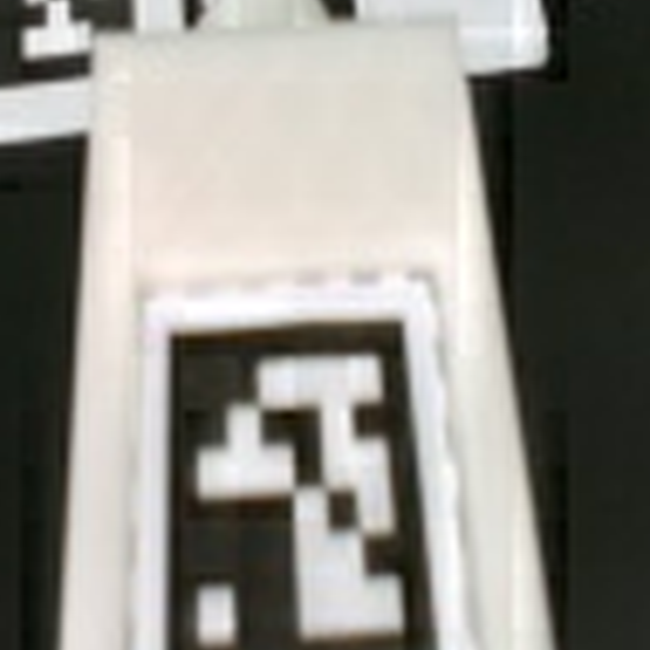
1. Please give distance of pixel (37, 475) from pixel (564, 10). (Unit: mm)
155 millimetres
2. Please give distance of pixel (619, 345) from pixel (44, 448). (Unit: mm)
132 millimetres
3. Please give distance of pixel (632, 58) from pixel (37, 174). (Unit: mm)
155 millimetres
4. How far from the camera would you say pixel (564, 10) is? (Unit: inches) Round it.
12 inches
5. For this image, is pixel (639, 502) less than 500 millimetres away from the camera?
Yep
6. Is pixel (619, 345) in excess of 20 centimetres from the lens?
Yep
